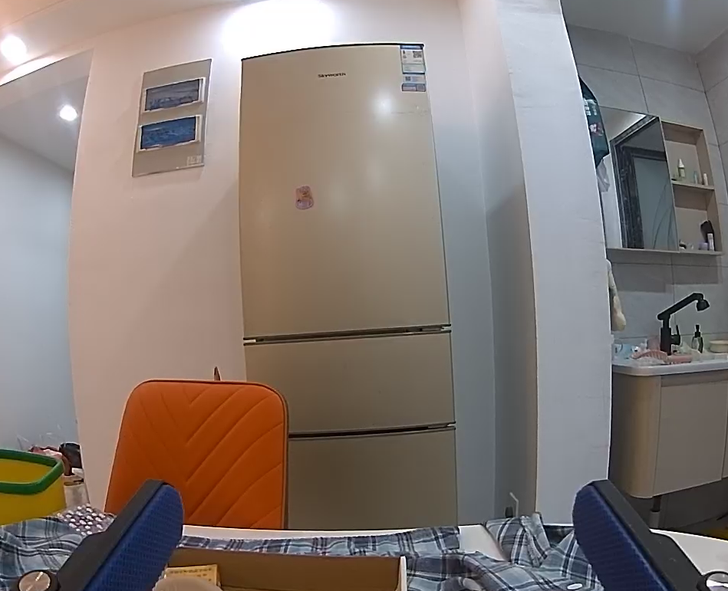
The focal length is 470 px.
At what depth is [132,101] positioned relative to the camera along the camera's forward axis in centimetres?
178.9

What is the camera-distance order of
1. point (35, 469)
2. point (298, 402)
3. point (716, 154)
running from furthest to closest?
1. point (716, 154)
2. point (298, 402)
3. point (35, 469)

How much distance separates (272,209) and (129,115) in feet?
3.742

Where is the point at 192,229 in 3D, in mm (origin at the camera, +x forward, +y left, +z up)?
(1729, 659, 265)

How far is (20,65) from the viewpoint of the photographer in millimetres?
1848

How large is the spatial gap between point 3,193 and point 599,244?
3.416 m

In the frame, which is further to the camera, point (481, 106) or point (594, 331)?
point (481, 106)

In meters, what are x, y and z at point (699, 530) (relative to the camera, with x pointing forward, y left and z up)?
(1.527, -1.523, -1.021)

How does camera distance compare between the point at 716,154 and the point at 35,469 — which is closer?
the point at 35,469

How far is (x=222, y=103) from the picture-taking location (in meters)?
1.773

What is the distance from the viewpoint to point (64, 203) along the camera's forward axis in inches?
121.84

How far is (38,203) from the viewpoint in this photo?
2826 millimetres

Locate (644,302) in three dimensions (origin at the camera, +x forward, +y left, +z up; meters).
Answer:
(1.678, -1.136, -0.003)

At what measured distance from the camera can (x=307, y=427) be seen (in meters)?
1.157

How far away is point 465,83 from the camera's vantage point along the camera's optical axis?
1774 millimetres

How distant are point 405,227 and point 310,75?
1.722 ft

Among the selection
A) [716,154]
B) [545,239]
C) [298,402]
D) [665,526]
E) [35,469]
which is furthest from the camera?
[716,154]

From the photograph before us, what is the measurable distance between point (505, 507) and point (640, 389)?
0.640 m

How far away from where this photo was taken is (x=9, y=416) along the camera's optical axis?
2400mm

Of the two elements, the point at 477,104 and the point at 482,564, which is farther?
the point at 477,104

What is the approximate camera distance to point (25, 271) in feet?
8.797

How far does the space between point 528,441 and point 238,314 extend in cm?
109.7

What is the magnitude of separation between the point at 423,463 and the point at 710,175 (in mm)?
1829
